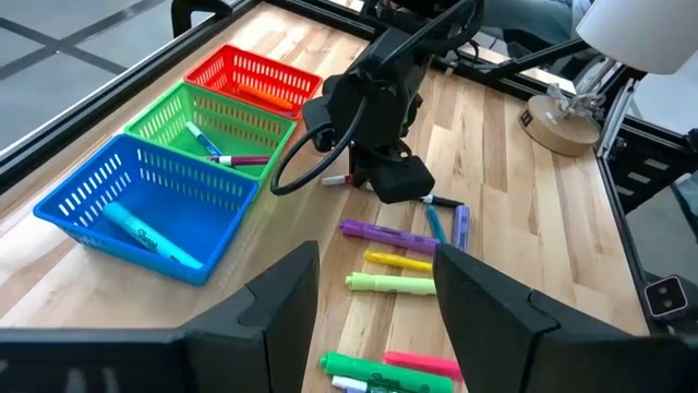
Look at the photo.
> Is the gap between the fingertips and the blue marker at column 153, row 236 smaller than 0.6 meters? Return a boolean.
true
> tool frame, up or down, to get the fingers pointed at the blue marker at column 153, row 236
down
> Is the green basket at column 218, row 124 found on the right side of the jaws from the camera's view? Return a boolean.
false
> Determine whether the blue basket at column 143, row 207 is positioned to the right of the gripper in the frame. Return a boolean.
false
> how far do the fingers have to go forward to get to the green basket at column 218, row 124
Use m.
about 0.366 meters
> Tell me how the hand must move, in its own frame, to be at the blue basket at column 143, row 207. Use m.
left 0.232 meters, then down 0.080 meters, then forward 0.249 meters
